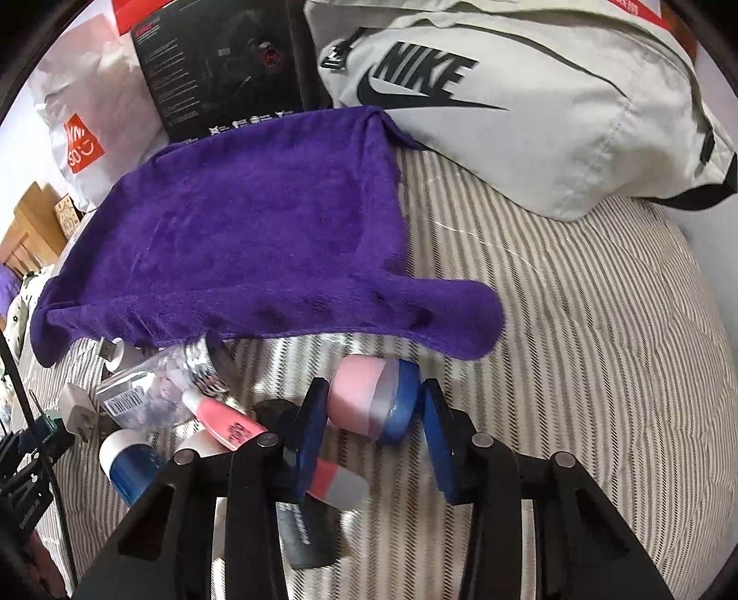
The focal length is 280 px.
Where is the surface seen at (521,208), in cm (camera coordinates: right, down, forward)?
(11.2, -8.1, 18.7)

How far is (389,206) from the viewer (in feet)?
0.450

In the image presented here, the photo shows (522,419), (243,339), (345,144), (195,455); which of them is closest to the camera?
(195,455)

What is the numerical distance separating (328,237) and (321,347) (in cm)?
7.2

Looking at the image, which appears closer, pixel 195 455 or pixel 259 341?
pixel 195 455

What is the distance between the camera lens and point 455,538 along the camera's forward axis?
9.0cm

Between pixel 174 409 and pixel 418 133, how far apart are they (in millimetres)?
258

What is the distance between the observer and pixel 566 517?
4.1cm

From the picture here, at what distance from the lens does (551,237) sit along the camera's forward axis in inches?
6.76

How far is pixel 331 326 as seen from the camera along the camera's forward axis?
0.427 feet

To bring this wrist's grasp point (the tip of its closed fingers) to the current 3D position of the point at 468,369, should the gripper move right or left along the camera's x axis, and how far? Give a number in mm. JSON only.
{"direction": "right", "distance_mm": 44}

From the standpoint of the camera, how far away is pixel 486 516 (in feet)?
0.150

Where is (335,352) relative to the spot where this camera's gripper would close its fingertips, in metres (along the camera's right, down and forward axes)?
(-0.021, -0.018, 0.009)

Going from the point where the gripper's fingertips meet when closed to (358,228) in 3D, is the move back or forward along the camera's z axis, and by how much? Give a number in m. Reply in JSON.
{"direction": "forward", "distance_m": 0.041}

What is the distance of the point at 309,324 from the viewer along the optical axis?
0.128m

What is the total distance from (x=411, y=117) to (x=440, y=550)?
28.0 cm

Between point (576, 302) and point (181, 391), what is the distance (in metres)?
0.221

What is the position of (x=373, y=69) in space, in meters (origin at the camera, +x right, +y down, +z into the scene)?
(-0.002, -0.212, 0.180)

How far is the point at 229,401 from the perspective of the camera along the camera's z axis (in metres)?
0.127

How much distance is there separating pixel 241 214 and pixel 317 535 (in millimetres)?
211

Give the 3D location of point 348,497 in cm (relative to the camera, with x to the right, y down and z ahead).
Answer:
(-1.0, 6.7, 8.7)

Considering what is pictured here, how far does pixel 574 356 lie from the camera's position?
127 mm

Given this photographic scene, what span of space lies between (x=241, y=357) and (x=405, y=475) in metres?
0.101

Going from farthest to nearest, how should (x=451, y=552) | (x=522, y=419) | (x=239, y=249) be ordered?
(x=239, y=249) → (x=522, y=419) → (x=451, y=552)

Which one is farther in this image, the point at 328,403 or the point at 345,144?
the point at 345,144

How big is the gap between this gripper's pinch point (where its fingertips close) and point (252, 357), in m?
0.068
